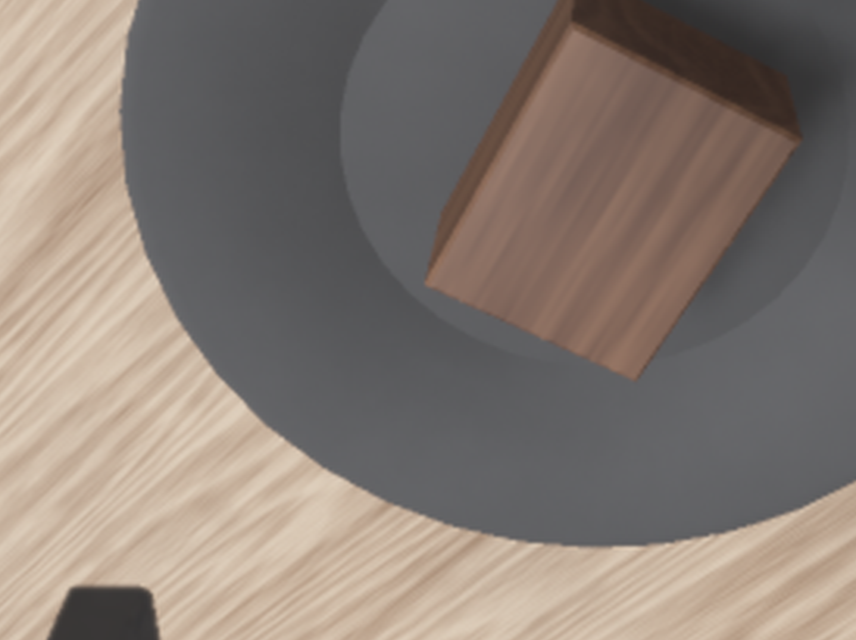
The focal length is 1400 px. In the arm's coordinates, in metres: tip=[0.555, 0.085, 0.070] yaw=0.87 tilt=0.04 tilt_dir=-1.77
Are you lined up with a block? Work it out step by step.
Block: pixel (613, 176)
Where the gripper would land: (585, 148)
Error right in the image ≈ 0.005 m
Error up in the image ≈ -0.005 m
Image right, in the arm's axes = (cos(yaw), sin(yaw)) = (cos(0.87), sin(0.87)) = (0.645, 0.764)
Image up, in the arm's axes = (-sin(yaw), cos(yaw)) = (-0.764, 0.645)
Move = error right × image right + error up × image up = 0.005 × (0.645, 0.764) + (-0.005) × (-0.764, 0.645) = (0.007, 0.001) m
Target = tip + move = (0.555, 0.085) + (0.007, 0.001) = (0.562, 0.086) m
Distance to move = √(0.007² + 0.001²) = 0.007 m
Lined up (within 0.02 m)? 0.007 < 0.02, so yes
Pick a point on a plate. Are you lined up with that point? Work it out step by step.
Plate: pixel (429, 1)
Where the gripper would land: (585, 148)
Error right in the image ≈ -0.027 m
Error up in the image ≈ 0.014 m
Image right, in the arm's axes = (cos(yaw), sin(yaw)) = (cos(0.87), sin(0.87)) = (0.645, 0.764)
Image up, in the arm's axes = (-sin(yaw), cos(yaw)) = (-0.764, 0.645)
Move = error right × image right + error up × image up = -0.027 × (0.645, 0.764) + 0.014 × (-0.764, 0.645) = (-0.028, -0.012) m
Target = tip + move = (0.555, 0.085) + (-0.028, -0.012) = (0.527, 0.073) m
Distance to move = √((-0.028)² + (-0.012)²) = 0.030 m
Lined up (within 0.02 m)? 0.030 ≥ 0.02, so no
